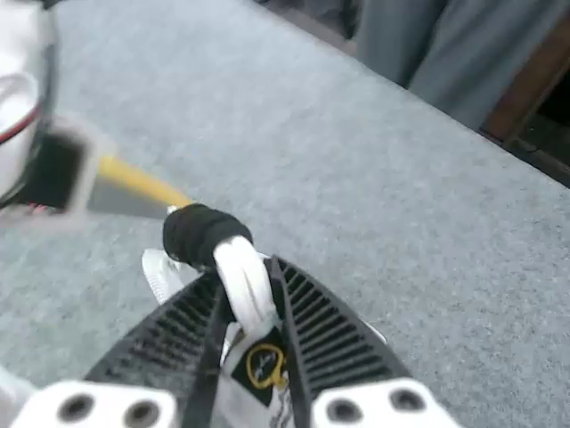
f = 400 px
The photo places the spot at (x=58, y=74) at a depth of 49.6 cm.
In the comparison between the spot at (x=158, y=72) and the spot at (x=379, y=261), the closer to the camera is the spot at (x=379, y=261).
The spot at (x=158, y=72) and the spot at (x=81, y=329) sit about 31.9 cm from each other.
The distance separating the spot at (x=174, y=82) and the spot at (x=58, y=74) is roughly 14.1 cm.
Measured from the camera, the spot at (x=81, y=329) is 32.8 cm away.
Depth comparison of the spot at (x=174, y=82) and the spot at (x=232, y=197): the farther is the spot at (x=174, y=82).
